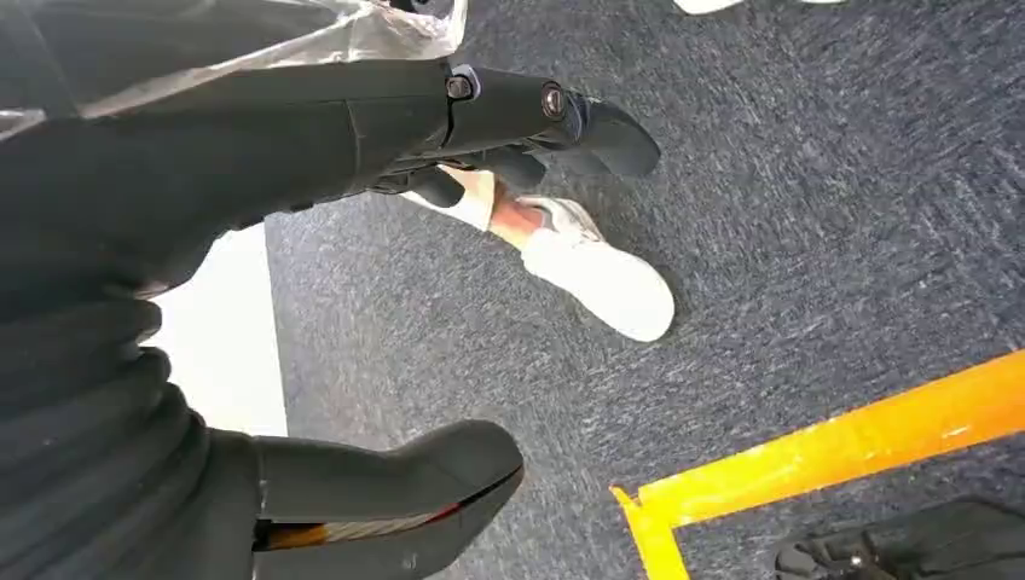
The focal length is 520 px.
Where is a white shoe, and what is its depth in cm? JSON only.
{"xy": [607, 277], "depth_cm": 67.7}
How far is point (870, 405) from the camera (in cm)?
52.0
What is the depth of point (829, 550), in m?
0.524
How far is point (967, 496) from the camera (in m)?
0.465
